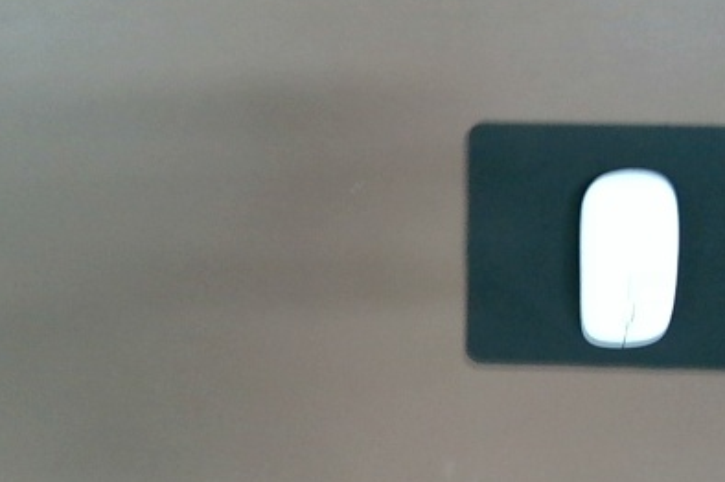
1. How much jaw opening does the white mouse require (centimetres)?
6.0
2. What's the distance from my viewpoint to the white mouse (centimetres)?
42.9
3. From the image, estimate how long the white mouse really is. I need it in centimetres.
11.5
